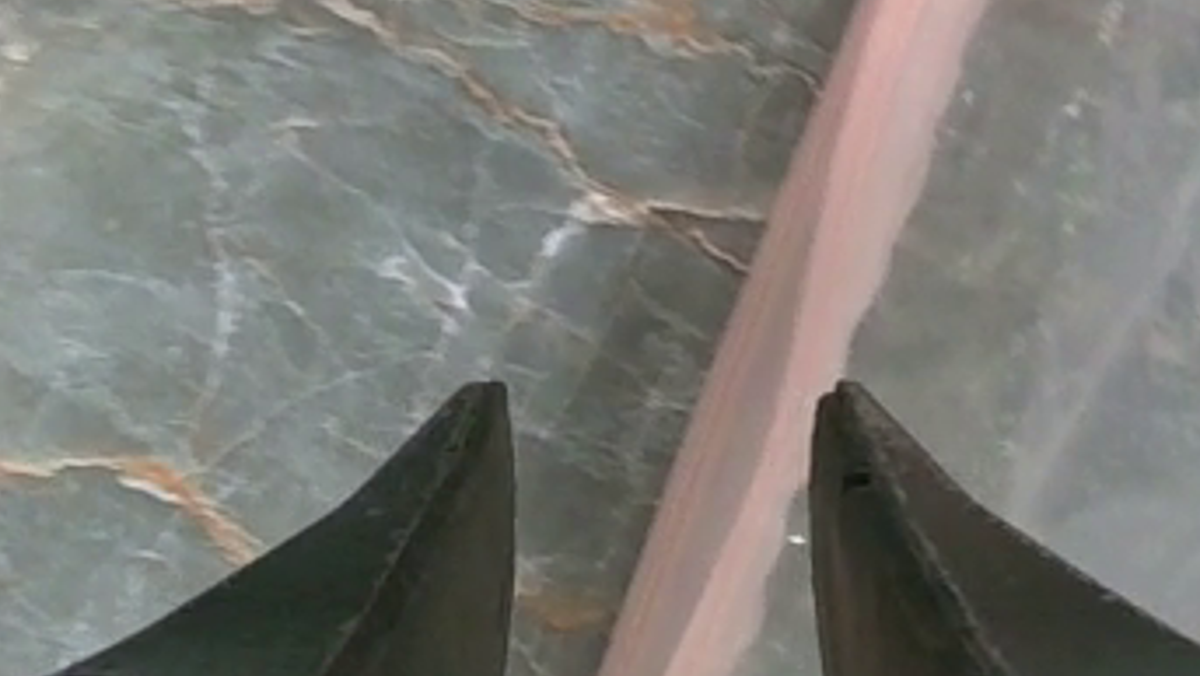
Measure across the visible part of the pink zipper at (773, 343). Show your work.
Real span: about 1.7 cm
Edges: (724, 325), (842, 369)
Apparent span = sqrt((842 - 724)^2 + (369 - 325)^2) = 126 px
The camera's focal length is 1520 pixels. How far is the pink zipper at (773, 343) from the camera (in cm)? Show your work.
Distance from the camera = focal length * real span / apparent span = 1520 * 1.7 / 126 = 20.5 cm
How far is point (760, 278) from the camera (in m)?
0.203
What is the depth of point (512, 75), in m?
0.195
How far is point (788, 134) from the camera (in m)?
0.203
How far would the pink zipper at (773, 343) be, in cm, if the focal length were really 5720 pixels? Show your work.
Distance from the camera = focal length * real span / apparent span = 5720 * 1.7 / 126 = 77.2 cm
